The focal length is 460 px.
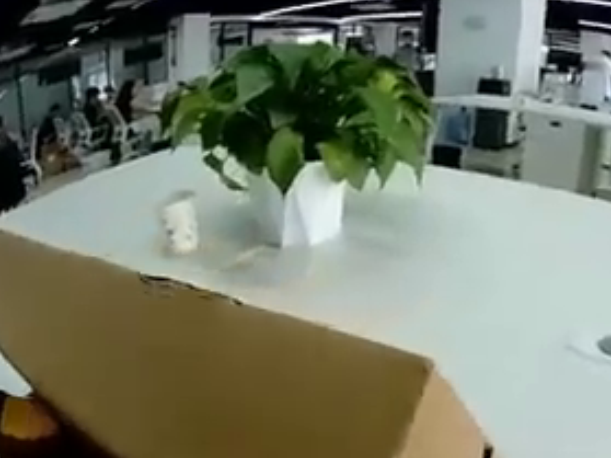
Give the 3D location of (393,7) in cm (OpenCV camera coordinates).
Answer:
(96.2, -305.5, 574.9)

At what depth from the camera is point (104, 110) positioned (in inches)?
216.64

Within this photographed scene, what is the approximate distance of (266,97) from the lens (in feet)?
1.854

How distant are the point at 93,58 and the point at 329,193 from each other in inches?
255.06

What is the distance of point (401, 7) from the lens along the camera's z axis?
18.645 ft

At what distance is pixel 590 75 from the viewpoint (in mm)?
4304

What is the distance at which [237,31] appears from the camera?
21.563 ft

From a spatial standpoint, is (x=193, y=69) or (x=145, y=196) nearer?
(x=145, y=196)

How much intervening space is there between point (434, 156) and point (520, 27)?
2115 millimetres

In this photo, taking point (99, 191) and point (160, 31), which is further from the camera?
point (160, 31)

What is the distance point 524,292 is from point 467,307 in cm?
8.7

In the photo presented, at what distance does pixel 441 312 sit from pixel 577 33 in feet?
21.104

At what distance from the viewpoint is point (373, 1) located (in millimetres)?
5887

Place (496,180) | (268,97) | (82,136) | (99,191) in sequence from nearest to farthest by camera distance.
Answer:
(268,97)
(496,180)
(99,191)
(82,136)

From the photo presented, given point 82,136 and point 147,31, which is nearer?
point 82,136

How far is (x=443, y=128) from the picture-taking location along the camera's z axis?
13.767 feet

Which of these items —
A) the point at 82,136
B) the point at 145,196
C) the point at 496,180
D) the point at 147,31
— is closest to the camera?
the point at 496,180

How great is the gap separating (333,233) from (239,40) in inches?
262.09

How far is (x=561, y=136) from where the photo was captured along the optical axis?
2733 mm

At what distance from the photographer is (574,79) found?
4521 millimetres

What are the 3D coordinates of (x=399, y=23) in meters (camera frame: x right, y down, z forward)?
(1.064, -2.820, 5.752)

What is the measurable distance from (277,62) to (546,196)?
2.167 ft

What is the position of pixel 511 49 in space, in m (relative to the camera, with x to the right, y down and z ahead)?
(2.155, -2.167, 4.661)
